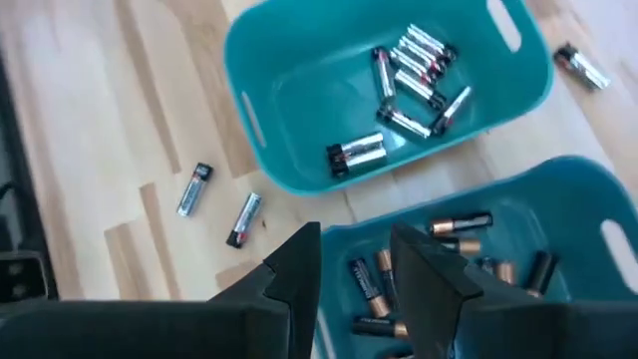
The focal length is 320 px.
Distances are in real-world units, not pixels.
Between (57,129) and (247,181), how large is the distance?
21.5 centimetres

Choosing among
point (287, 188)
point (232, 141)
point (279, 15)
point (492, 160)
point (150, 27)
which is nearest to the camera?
point (287, 188)

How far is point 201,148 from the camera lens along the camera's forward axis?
0.313 meters

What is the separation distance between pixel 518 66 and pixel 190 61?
29.8 cm

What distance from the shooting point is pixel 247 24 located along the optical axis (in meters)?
0.242

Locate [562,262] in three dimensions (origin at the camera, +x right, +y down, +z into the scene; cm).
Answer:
(19.2, 6.4, 25.5)

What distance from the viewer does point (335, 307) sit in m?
0.263

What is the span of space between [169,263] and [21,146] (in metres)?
0.208

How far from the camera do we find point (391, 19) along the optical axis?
29.2cm

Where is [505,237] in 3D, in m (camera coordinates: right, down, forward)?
(0.153, 0.046, 0.268)

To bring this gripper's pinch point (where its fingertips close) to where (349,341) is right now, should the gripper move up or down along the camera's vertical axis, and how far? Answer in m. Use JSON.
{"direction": "down", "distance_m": 0.111}

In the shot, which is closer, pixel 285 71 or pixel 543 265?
pixel 543 265

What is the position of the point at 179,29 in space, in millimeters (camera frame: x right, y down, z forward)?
(-149, -161, 340)

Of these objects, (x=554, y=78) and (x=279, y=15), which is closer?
(x=279, y=15)

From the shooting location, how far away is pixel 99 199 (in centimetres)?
31.3

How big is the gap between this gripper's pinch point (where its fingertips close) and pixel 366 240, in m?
0.171

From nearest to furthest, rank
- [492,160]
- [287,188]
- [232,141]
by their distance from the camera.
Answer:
1. [287,188]
2. [492,160]
3. [232,141]

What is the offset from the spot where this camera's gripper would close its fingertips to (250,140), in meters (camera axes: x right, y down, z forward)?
(-0.059, -0.047, 0.112)

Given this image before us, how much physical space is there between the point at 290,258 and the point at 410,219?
0.201 metres

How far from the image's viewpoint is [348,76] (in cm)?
30.7

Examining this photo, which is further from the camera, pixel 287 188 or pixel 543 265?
pixel 543 265

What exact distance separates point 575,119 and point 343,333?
27.3 cm

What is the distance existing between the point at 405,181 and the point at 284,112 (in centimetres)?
12.9

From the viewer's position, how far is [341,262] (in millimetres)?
274

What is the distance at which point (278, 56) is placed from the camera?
0.930ft

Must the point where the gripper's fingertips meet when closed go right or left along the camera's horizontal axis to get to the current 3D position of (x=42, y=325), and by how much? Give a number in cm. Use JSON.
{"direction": "left", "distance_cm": 4.1}

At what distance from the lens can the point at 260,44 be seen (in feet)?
0.852
